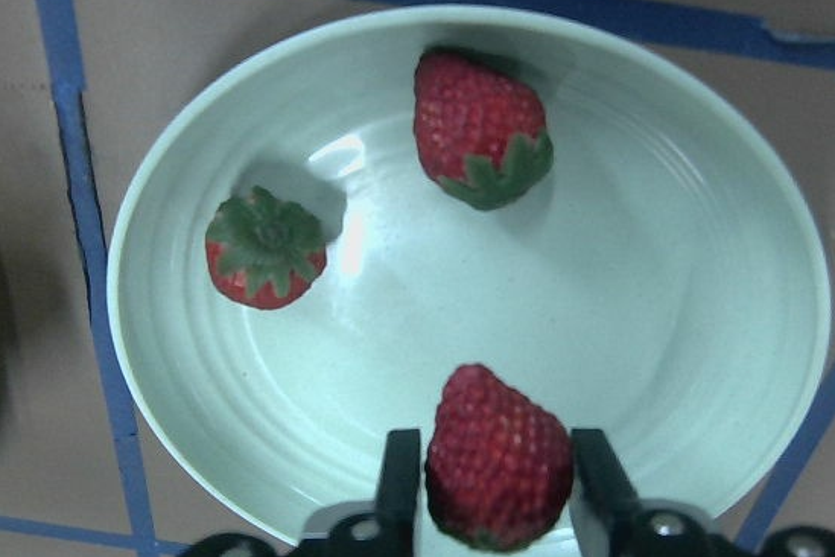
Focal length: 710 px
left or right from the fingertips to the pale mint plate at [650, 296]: Right.
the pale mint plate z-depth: 20.5 centimetres.
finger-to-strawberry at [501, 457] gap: 2.7 centimetres.
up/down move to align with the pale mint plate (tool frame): Up by 2.8 centimetres.
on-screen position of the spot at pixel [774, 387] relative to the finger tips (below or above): Above.
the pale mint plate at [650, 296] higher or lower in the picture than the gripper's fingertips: Higher.
